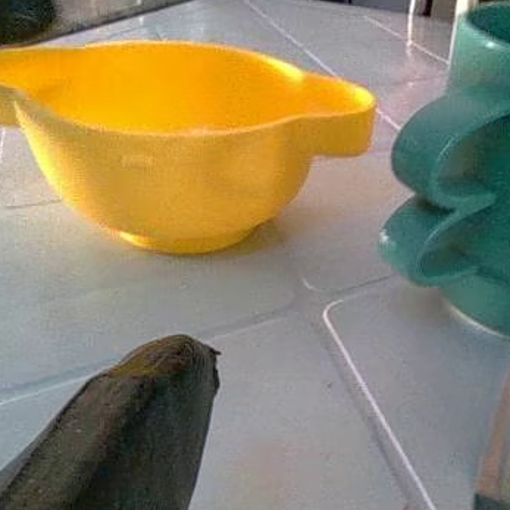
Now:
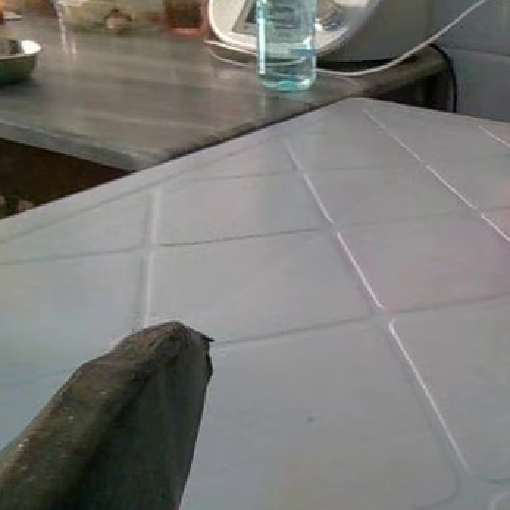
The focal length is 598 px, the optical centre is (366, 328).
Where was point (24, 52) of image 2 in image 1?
out of view
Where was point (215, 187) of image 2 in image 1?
hidden
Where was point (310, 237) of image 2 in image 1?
hidden
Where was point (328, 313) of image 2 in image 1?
hidden
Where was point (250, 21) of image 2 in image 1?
out of view
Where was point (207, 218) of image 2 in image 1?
hidden
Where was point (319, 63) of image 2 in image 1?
out of view
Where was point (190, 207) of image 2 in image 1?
hidden
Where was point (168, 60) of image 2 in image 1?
out of view
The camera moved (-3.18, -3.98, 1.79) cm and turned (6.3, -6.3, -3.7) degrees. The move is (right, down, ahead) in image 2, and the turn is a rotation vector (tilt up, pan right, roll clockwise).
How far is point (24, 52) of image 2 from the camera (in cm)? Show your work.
Match in image 1: out of view, so can't triangulate
Depth ≈ 65.6 cm
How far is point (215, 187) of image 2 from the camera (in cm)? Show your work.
Match in image 1: hidden, so can't triangulate
Depth ≈ 41.5 cm
